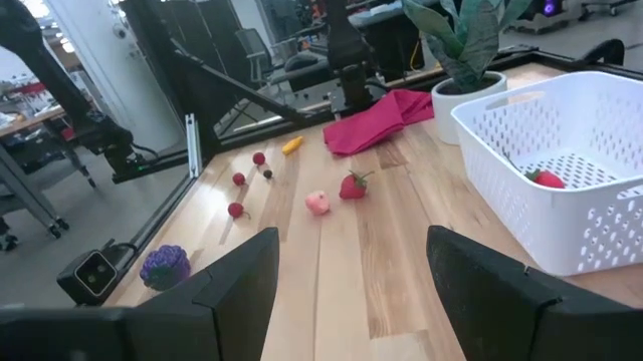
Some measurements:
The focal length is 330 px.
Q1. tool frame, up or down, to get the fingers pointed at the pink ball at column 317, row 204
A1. Down.

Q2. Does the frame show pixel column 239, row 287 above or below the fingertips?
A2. Below.

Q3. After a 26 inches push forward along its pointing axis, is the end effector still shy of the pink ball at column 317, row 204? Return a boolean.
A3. False

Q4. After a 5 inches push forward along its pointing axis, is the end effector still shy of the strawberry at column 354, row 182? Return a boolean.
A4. True

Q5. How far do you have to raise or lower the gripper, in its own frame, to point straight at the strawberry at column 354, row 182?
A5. Down by 9.2 centimetres.

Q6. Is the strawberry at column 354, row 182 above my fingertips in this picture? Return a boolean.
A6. True.

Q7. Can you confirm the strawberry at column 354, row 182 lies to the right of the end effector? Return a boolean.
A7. True

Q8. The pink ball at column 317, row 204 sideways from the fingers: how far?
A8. Left by 1.7 centimetres.

